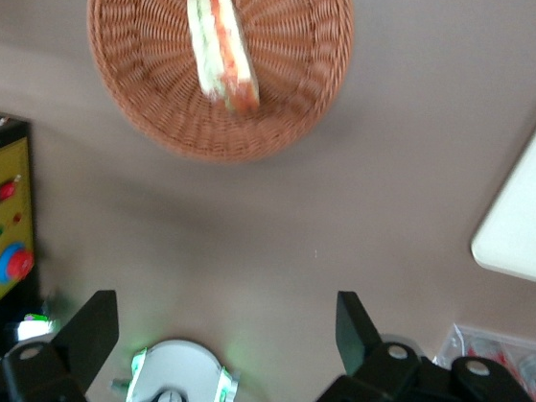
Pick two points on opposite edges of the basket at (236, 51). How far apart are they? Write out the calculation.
Physical size ≈ 29.1 cm
Edge pixels: (92, 51), (350, 51)
Size in the image = 350 - 92 = 258 px
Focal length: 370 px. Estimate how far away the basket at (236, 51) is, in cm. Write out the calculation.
Depth = focal length × physical size / size in the image = 370 × 29.1 / 258 = 41.7 cm
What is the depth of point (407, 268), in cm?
56.4
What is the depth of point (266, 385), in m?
0.693
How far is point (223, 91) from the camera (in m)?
0.356
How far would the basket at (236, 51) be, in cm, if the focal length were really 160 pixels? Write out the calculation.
Depth = focal length × physical size / size in the image = 160 × 29.1 / 258 = 18.0 cm
